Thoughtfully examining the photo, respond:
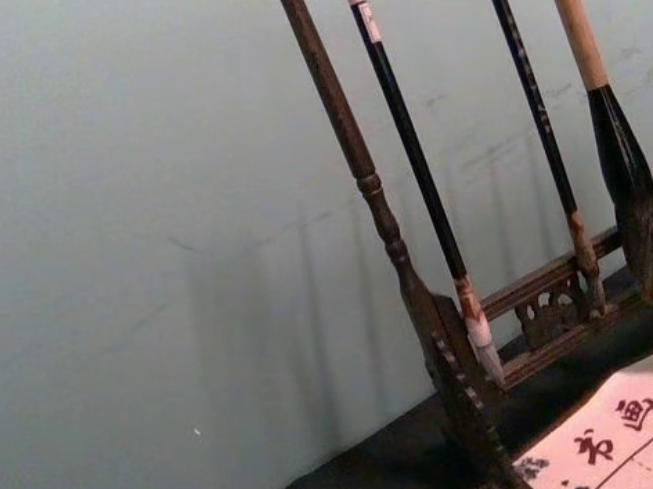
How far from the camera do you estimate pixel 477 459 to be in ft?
0.86

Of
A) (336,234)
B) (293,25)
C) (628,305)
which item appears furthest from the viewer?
(336,234)

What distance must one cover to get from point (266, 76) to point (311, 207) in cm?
9.6

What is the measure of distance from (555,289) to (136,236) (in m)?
0.26

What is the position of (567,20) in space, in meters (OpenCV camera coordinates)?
(0.126, -0.118, 0.272)

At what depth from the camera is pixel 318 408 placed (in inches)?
16.22

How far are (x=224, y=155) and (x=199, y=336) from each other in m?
0.13

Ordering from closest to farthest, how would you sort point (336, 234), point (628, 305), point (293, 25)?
1. point (293, 25)
2. point (628, 305)
3. point (336, 234)

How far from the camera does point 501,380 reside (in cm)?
28.8

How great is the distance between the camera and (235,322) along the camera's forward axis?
38.9 centimetres

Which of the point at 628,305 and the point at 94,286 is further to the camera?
the point at 94,286

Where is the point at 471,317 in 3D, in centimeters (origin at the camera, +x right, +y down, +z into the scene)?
(7.7, 3.8, 28.8)

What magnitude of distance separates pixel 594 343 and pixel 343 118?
202 millimetres

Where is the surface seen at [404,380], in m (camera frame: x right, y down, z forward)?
(0.061, 0.105, 0.424)

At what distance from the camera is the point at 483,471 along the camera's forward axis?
0.26 meters

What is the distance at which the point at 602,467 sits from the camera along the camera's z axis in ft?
0.78

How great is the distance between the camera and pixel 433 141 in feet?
1.33

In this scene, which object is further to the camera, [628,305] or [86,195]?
[86,195]

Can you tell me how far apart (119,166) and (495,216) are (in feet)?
0.91

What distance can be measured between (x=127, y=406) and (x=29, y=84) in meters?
0.22

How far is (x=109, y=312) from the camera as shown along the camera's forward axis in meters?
0.37

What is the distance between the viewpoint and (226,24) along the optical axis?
35.4cm

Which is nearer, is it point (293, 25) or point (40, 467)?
point (293, 25)
